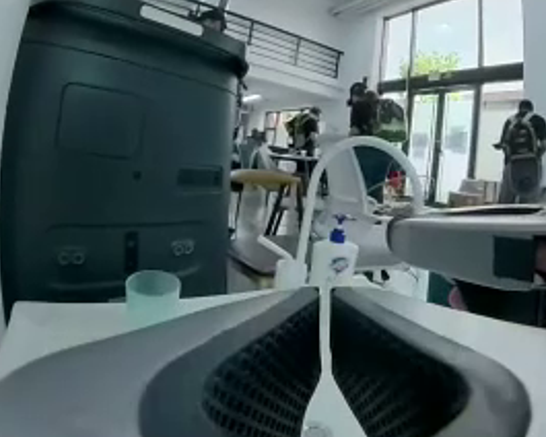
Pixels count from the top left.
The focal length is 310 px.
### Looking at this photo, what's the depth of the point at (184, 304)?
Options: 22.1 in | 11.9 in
22.1 in

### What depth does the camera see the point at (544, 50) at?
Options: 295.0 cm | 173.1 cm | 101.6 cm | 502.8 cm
295.0 cm

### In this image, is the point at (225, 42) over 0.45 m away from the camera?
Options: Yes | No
Yes

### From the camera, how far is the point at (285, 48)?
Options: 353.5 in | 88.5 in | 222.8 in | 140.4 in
222.8 in

